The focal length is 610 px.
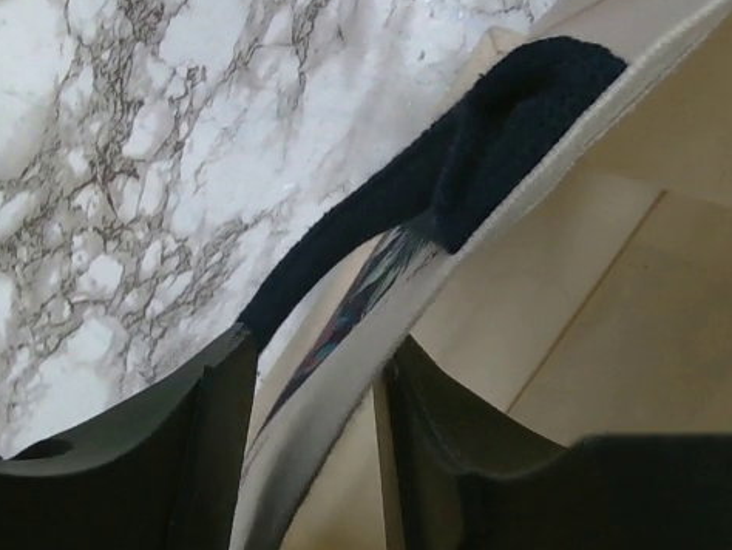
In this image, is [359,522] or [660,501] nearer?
[660,501]

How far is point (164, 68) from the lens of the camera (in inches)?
13.37

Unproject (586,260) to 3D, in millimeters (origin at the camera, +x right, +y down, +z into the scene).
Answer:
(123, -8, 344)

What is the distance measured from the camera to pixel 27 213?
0.359m

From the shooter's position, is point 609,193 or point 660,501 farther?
point 609,193

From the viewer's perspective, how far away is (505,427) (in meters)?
0.085

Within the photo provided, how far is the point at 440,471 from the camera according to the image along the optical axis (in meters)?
0.062

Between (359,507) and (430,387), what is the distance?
0.304 meters

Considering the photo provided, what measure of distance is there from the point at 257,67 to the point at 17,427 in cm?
27.6

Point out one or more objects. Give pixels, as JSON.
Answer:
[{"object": "navy handle", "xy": [460, 138]}]

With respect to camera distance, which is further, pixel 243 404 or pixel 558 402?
pixel 558 402

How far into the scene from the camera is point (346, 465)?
1.229ft

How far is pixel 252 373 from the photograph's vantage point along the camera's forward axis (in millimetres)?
144

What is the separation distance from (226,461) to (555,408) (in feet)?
0.907

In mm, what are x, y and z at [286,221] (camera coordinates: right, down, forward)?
(-46, -31, 351)

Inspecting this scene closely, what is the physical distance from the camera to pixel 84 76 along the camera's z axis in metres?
0.343

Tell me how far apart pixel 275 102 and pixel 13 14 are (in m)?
0.164

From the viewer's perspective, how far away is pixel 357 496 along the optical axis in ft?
1.235
